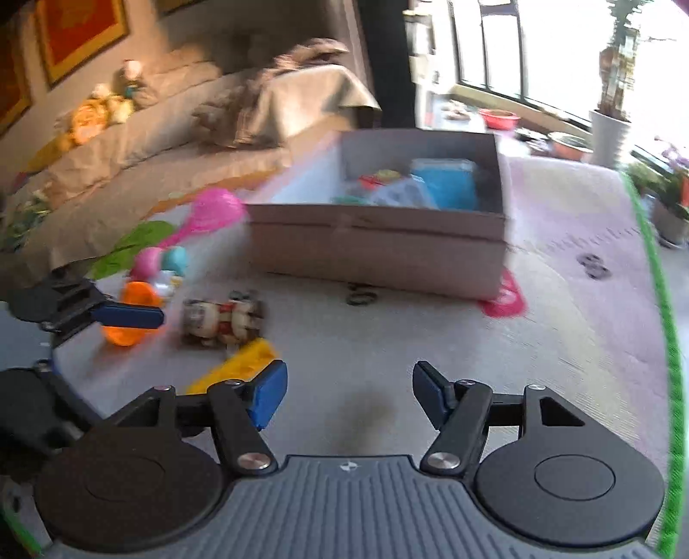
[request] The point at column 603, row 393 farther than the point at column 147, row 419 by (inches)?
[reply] 2.5
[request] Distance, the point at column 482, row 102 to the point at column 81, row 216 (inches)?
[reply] 132.8
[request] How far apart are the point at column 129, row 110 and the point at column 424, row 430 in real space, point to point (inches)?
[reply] 71.6
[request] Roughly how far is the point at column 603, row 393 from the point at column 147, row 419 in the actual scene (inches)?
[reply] 8.6
